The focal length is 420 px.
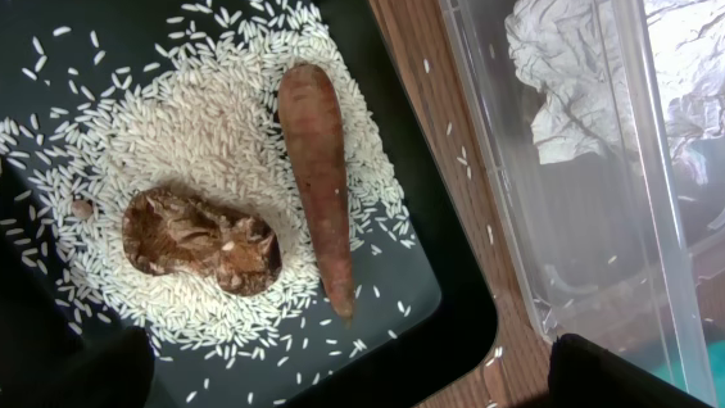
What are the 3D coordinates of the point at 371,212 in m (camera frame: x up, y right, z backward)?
(-0.004, 0.004, -0.214)

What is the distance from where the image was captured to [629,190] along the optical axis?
25.5 cm

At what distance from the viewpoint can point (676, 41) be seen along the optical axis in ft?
0.644

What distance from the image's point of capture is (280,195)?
198 millimetres

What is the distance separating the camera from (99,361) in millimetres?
75

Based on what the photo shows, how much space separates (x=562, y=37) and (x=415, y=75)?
0.222 ft

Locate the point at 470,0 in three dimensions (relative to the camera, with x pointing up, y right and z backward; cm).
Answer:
(10.0, 5.3, -20.4)

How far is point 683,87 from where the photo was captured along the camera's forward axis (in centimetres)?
20.2

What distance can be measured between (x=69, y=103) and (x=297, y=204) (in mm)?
105

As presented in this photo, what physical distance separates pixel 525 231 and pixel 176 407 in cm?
20.5

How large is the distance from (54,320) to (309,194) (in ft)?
0.417

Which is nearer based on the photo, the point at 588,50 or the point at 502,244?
the point at 588,50

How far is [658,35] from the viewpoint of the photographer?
194 millimetres

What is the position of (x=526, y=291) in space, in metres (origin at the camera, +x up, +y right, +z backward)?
(-0.051, 0.095, -0.243)

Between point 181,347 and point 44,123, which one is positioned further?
point 181,347

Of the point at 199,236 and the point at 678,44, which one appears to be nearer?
the point at 199,236

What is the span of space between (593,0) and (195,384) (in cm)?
25.6

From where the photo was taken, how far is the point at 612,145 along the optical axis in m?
0.194

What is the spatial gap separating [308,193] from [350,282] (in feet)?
0.163

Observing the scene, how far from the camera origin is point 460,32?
0.206m

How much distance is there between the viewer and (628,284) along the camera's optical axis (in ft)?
0.870
